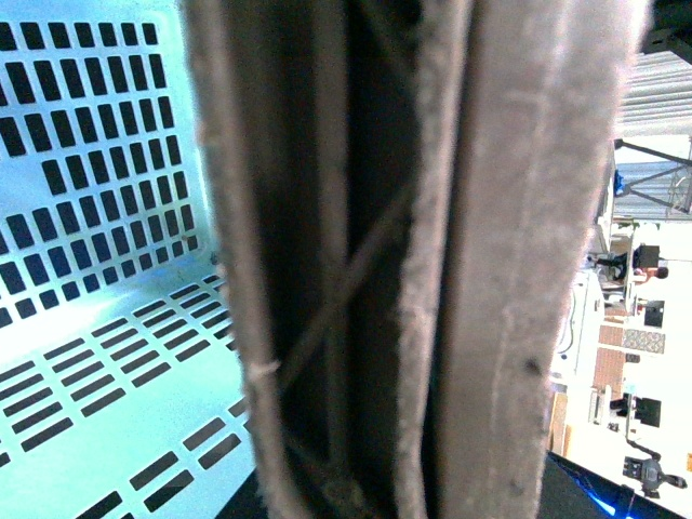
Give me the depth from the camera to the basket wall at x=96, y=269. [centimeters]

I'd estimate 30.1 centimeters.

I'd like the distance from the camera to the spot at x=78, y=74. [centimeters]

25.0 centimeters, roughly.

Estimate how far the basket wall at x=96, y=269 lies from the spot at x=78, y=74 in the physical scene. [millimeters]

The distance is about 127 millimeters.

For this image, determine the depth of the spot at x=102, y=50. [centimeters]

It's 25.4 centimeters away.

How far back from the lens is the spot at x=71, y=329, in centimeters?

Looks like 29.8 centimeters.

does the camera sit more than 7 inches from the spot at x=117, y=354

Yes.

